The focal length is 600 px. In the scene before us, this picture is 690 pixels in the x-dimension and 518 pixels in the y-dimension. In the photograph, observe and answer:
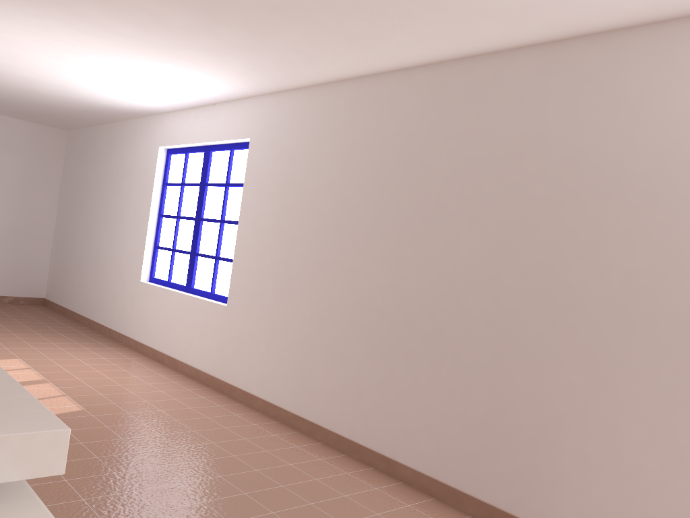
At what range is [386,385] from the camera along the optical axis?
3.67m

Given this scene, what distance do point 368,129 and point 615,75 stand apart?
1637 mm

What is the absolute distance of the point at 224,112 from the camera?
5410 mm

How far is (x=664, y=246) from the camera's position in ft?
8.50

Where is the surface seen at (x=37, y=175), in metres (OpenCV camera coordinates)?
(-4.27, -1.15, 8.29)

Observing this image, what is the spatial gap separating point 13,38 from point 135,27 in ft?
4.11

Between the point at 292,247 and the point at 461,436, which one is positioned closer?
the point at 461,436

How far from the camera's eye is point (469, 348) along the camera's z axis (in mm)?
3260

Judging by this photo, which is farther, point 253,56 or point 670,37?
point 253,56

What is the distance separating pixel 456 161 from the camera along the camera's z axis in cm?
345

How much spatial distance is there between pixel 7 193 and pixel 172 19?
5785mm

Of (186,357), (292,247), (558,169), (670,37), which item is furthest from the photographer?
(186,357)

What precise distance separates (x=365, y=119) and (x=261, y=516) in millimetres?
2542

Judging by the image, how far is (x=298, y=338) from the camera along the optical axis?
4320 millimetres

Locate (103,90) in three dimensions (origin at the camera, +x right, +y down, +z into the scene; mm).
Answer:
(-2267, -1584, 5609)

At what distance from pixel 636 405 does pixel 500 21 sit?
190 cm

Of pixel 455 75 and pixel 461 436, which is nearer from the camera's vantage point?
pixel 461 436

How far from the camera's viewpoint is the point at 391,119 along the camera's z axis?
3.86 metres

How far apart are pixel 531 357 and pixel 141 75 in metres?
3.79

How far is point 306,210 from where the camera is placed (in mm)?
4410

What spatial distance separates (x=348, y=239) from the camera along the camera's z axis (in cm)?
404

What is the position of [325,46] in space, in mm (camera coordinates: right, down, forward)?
(-120, -1284, 3609)

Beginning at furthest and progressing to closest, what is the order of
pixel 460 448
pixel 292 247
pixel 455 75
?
pixel 292 247 > pixel 455 75 > pixel 460 448
